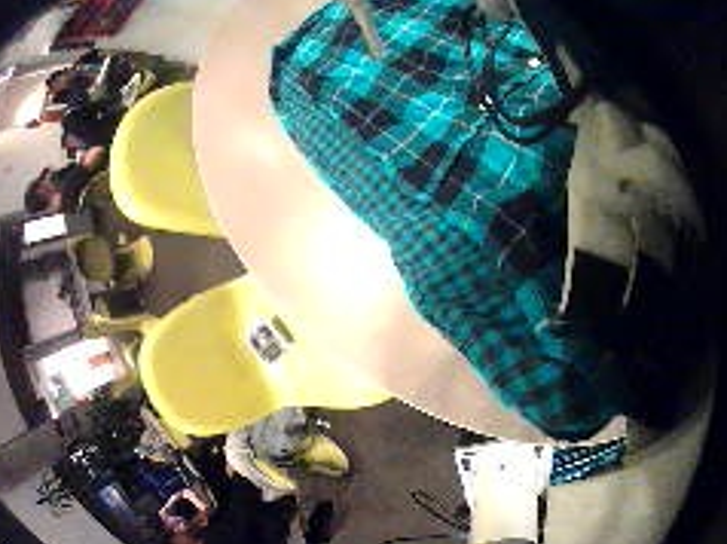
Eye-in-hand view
Q: Which one is deeper in the image, point (374, 346) or point (334, 444)?
A: point (334, 444)
Q: Measure how much further back point (328, 496) is relative to point (392, 194). Report lengths in cm. No need to be exact.
A: 76
Q: Say how far point (135, 288) is from point (374, 346). Report lengths in cm. No need to be exact.
A: 366
Q: Please report the distance between the lens and point (368, 310). Report lengths in cm. No need to be exact.
A: 22
Q: What is the depth value of point (135, 288)? Report lengths in cm. No need to be exact.
A: 219
